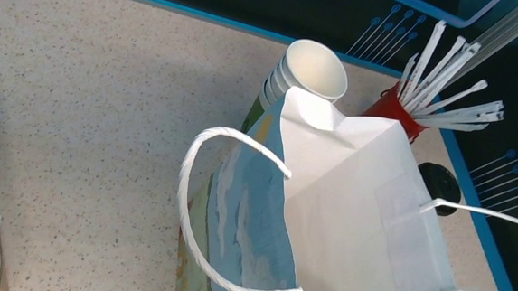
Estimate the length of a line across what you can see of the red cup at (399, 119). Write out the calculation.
Real span ≈ 9.3 cm
Endpoints: (379, 99), (417, 137)
Span in the image = √((417 − 379)² + (137 − 99)²) = 54 px
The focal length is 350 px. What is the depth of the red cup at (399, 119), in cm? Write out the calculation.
Distance from the camera = focal length × real span ÷ span in the image = 350 × 9.3 ÷ 54 = 60.3 cm
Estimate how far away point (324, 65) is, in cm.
45.1
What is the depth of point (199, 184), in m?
0.492
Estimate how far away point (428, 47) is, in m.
0.584
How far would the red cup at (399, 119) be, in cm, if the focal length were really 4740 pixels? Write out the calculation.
Distance from the camera = focal length × real span ÷ span in the image = 4740 × 9.3 ÷ 54 = 816.3 cm
